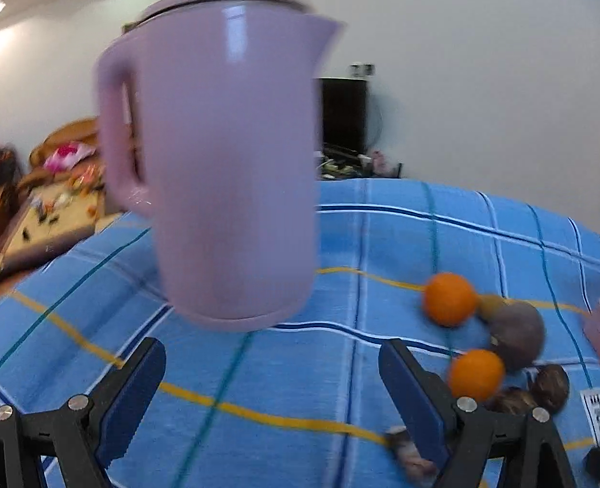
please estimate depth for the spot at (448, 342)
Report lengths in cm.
19.6
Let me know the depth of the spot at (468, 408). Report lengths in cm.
6.7
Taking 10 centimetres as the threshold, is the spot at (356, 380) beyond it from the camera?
yes
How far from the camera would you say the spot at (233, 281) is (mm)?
189
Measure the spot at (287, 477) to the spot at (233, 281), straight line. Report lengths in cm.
12.5
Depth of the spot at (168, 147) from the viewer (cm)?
15.0
